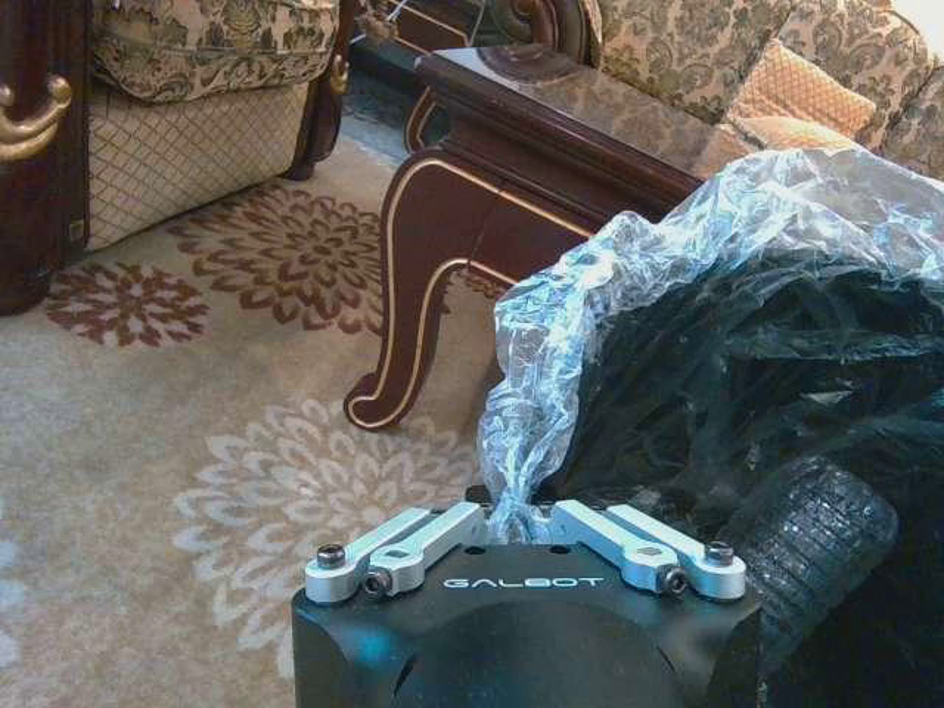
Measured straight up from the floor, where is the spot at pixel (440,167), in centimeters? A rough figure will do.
40 cm.
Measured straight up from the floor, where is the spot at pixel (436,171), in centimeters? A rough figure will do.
39 cm.
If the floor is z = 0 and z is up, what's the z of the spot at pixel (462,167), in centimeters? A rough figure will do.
41 cm.
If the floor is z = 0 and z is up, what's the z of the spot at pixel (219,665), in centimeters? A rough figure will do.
0 cm.
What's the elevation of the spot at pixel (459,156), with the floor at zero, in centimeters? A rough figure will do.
42 cm.
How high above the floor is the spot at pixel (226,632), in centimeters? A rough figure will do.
0 cm.
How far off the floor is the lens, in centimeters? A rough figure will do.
59 cm.
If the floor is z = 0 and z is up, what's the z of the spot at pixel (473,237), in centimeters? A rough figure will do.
34 cm.
